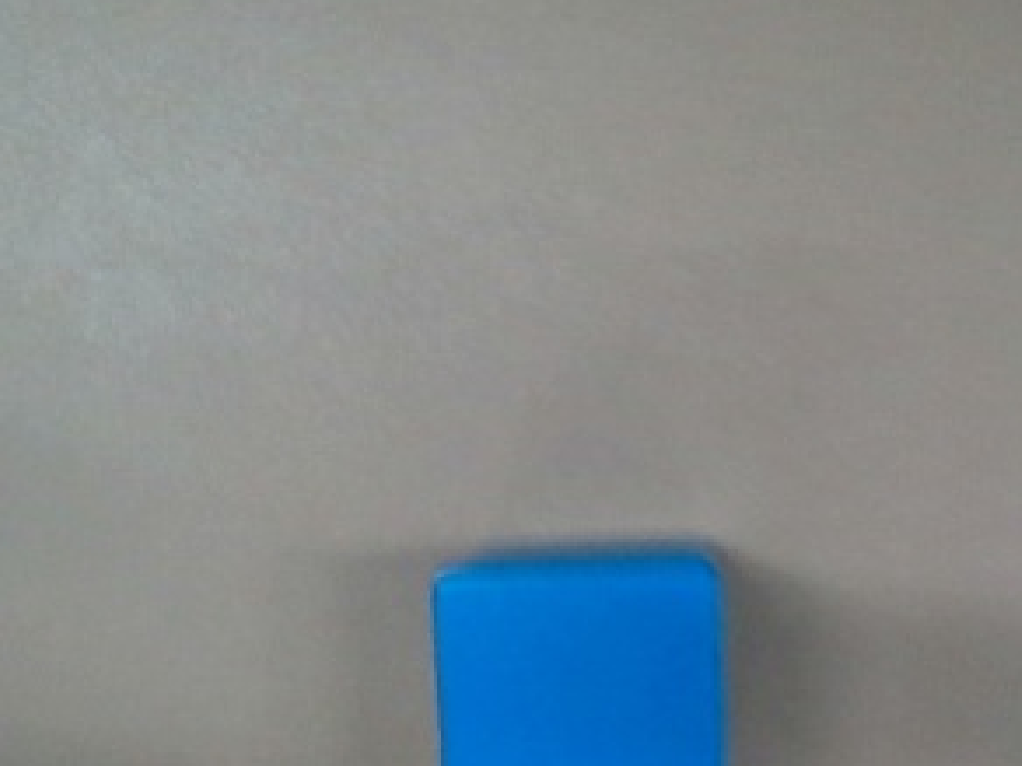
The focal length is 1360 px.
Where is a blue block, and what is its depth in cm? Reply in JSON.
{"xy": [582, 662], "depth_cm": 22.8}
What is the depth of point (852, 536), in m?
0.282
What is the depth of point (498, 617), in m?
0.227
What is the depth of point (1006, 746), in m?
0.287
